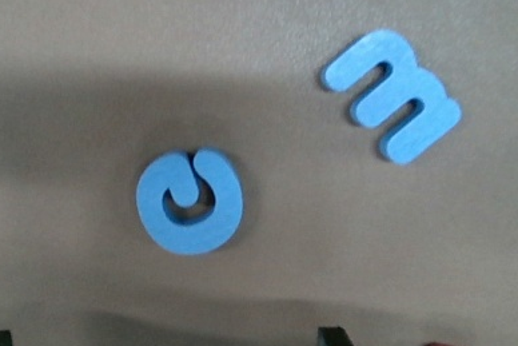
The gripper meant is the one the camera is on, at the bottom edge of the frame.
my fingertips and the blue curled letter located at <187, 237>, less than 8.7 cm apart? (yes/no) yes
